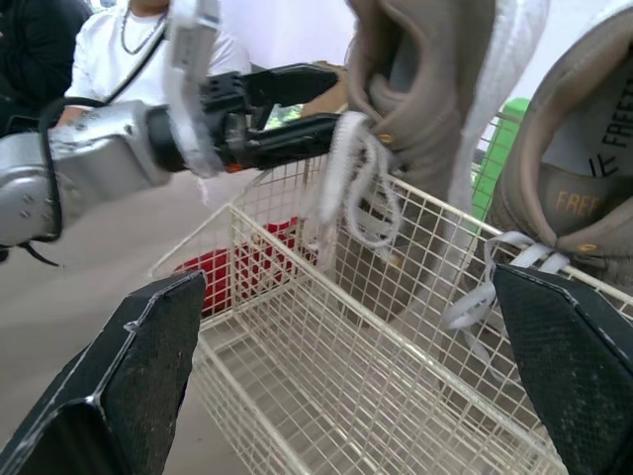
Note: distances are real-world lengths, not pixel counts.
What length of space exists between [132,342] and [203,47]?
0.644 ft

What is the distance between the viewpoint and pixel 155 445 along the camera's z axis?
70 mm

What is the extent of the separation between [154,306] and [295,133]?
184 mm

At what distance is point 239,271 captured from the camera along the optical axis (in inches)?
14.31

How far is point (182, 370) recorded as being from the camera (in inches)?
3.29

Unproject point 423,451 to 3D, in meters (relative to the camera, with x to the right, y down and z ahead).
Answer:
(0.081, 0.158, 0.285)

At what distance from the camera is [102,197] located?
0.818ft

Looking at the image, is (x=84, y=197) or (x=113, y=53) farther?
(x=113, y=53)

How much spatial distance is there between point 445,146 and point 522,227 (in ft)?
0.232

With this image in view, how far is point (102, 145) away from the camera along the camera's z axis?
23.2 centimetres

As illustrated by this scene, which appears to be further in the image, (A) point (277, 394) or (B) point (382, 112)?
(A) point (277, 394)

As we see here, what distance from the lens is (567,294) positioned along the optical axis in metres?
0.074

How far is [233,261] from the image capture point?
13.60 inches

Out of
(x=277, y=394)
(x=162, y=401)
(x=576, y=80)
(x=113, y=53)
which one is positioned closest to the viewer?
(x=162, y=401)

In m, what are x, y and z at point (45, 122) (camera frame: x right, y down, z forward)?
(-0.171, -0.075, 0.242)

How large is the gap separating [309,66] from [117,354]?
274 millimetres

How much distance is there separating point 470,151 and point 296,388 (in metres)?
0.227

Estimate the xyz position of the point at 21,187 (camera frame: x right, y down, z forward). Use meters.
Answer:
(-0.174, -0.031, 0.226)

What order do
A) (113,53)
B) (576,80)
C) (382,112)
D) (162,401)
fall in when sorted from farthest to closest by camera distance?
(113,53) > (382,112) > (576,80) > (162,401)

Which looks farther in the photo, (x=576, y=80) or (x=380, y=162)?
(x=380, y=162)

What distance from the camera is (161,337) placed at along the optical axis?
0.246 feet

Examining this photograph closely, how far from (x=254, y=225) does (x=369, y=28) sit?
13.6cm

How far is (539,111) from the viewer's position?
0.551 feet
